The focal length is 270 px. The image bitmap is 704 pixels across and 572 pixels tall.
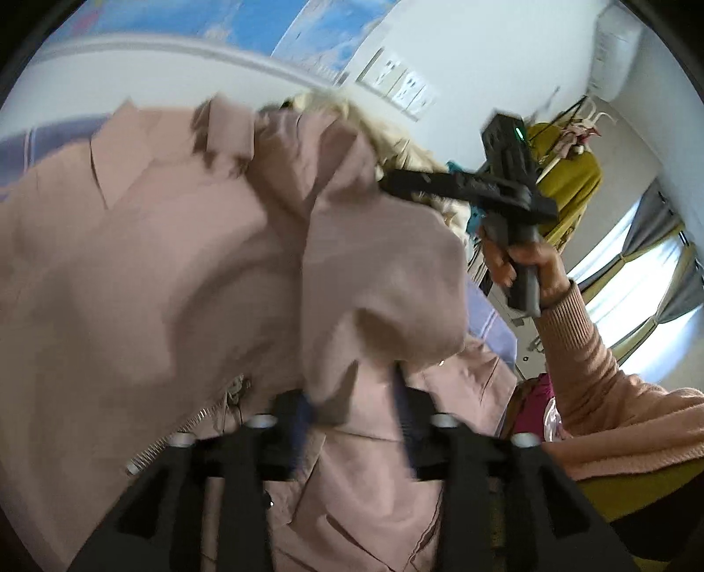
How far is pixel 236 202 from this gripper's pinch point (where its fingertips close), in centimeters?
17.5

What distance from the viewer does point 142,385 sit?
9.5 cm

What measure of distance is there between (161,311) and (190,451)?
0.304 ft

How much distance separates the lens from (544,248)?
20.2 centimetres

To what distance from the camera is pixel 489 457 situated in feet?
0.198

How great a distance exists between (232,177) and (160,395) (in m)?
0.207

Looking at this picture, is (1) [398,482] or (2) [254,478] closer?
(2) [254,478]

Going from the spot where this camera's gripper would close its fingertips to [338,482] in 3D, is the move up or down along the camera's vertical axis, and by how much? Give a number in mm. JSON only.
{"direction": "down", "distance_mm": 51}

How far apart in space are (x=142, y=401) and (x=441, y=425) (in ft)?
0.412

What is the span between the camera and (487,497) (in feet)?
0.146

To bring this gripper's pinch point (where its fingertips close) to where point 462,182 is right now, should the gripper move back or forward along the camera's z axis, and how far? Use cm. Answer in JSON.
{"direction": "forward", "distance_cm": 4.6}

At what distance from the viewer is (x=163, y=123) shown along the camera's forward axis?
0.195 m

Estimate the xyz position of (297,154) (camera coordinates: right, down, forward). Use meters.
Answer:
(-0.047, -0.125, 0.201)

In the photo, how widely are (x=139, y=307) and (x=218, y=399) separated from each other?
6.8 cm

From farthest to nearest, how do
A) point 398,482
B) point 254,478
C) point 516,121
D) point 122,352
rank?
point 516,121 → point 398,482 → point 122,352 → point 254,478

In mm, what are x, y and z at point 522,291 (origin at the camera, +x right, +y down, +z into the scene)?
(155, -9, 212)

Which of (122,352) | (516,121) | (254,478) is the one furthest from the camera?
(516,121)

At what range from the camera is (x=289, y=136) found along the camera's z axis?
0.198m

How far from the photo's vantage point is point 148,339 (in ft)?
0.360

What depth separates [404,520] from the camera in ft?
0.374

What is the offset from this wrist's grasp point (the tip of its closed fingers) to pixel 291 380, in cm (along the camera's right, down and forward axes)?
(-3.2, 0.7, 0.8)

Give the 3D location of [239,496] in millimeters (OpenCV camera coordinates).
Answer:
(-26, 46, 48)

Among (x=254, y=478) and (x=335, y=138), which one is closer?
(x=254, y=478)

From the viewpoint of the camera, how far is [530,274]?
20.9 cm

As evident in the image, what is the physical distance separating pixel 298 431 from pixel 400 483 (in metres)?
0.090

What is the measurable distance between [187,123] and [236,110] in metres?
0.087
